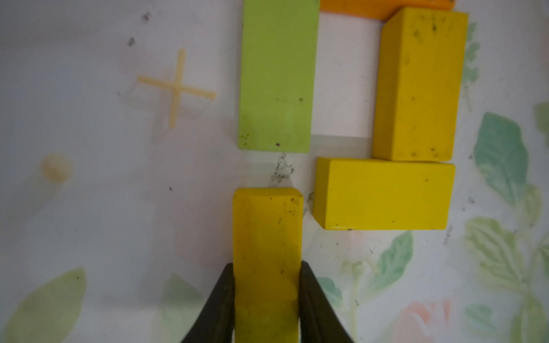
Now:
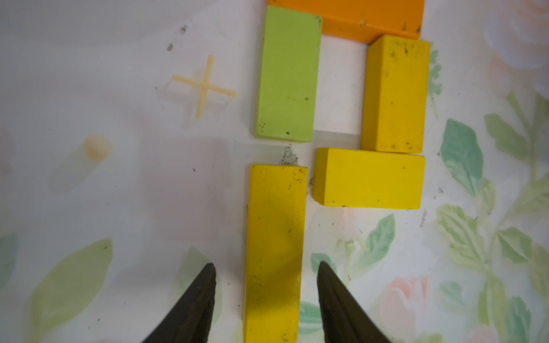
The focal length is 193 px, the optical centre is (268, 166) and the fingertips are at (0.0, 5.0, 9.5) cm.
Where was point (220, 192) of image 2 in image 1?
[202, 214]
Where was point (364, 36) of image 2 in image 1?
[377, 11]
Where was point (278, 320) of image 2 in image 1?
out of view
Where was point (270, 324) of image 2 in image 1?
out of view
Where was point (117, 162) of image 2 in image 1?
[81, 183]
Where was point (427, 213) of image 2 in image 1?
[454, 228]
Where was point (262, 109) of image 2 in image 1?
[244, 116]
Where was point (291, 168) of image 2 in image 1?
[280, 197]
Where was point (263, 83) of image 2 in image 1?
[244, 83]
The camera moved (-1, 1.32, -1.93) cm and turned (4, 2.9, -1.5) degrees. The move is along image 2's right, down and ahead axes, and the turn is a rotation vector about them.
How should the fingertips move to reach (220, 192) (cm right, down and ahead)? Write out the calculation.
In image 1: (202, 214)
Lens distortion: small
With the camera's turn undone = (202, 214) rotated by (-4, -2.9, 1.5) degrees = (188, 228)
Disparity in y = 228 − 192 = 36 px
Pixels from centre = 228 − 166 = 62 px
Depth = (focal length × move down − pixels from centre × move ahead) ÷ disparity = (193 × 1.32 − 62 × (-1.93)) ÷ 36 = (254.76 − (-119.66)) ÷ 36 = 374.42 ÷ 36 = 10.4 cm
Right of the camera = (x − centre x) × depth ÷ focal length = (220 − 268) × 10.4 ÷ 193 = -2.6 cm
Down from the camera = (y − centre y) × depth ÷ focal length = (192 − 166) × 10.4 ÷ 193 = 1.4 cm
Offset = (right, down, depth) − fingertips = (-2.6, 1.4, 10.4) − (0.0, 5.0, 9.5) = (-2.6, -3.6, 0.9) cm
If I closed now, would that point be between the fingertips? no
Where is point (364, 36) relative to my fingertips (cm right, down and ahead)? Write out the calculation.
In image 1: (377, 11)
Lens distortion: small
With the camera's turn undone = (377, 11) rotated by (-4, -2.9, 1.5) degrees = (363, 38)
Disparity in y = 38 − 36 = 2 px, too small to triangulate
Depth ≈ 11.1 cm
Right of the camera ≈ 5.5 cm
Down from the camera ≈ -7.0 cm
Offset = (right, down, depth) − fingertips = (5.5, -7.0, 11.1) − (0.0, 5.0, 9.5) = (5.5, -12.0, 1.6) cm
If I closed now, would that point be between the fingertips? no
